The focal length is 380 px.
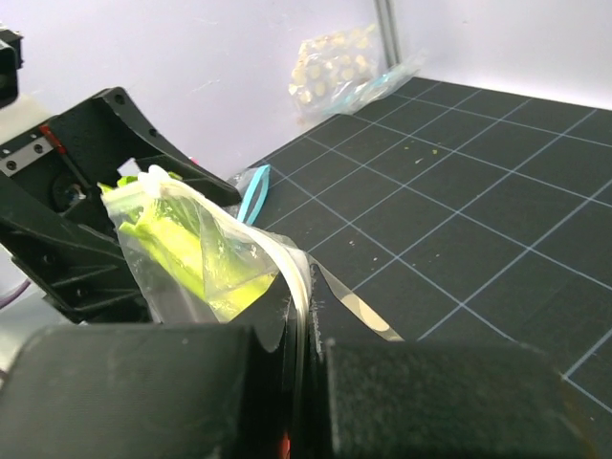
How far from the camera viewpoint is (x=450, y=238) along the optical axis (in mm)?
468

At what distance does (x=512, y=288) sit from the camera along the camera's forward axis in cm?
39.2

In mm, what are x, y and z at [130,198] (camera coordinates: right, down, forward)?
(-90, -16, 190)

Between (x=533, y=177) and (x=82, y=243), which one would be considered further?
(x=533, y=177)

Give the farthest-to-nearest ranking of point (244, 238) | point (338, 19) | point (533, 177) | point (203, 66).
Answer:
point (338, 19)
point (203, 66)
point (533, 177)
point (244, 238)

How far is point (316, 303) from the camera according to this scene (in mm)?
99

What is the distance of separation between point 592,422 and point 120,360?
0.374 m

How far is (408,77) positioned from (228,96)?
40.5 centimetres

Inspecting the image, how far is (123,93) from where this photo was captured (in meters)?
0.268

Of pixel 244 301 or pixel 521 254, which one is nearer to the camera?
pixel 244 301

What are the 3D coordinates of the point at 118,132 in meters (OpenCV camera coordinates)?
(-0.137, -0.070, 0.268)

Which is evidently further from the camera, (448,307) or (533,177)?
(533,177)

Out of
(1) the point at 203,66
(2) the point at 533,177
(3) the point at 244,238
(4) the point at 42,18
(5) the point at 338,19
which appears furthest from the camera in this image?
(5) the point at 338,19

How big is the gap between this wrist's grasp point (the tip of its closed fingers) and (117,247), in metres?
0.123

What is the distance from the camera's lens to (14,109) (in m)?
0.232

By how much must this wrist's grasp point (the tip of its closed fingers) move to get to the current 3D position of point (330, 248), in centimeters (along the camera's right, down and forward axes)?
(3.5, 0.9, 37.6)

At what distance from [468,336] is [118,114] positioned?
1.188 feet

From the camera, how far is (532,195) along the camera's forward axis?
1.564 feet

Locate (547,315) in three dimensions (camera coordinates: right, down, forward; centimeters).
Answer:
(23.2, 8.3, 35.8)

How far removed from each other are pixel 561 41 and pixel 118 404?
74.7cm

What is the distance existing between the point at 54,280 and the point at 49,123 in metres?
0.099

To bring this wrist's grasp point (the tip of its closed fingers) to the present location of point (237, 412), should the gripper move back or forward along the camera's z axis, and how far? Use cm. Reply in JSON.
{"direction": "back", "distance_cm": 11.3}

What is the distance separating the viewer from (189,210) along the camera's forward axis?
17.3 centimetres

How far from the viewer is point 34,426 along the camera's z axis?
29 mm

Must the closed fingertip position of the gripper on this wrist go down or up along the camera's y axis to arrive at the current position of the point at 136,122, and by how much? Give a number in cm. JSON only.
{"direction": "up", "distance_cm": 9.4}

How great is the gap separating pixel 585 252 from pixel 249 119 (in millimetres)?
642

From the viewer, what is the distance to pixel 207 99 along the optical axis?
29.27 inches
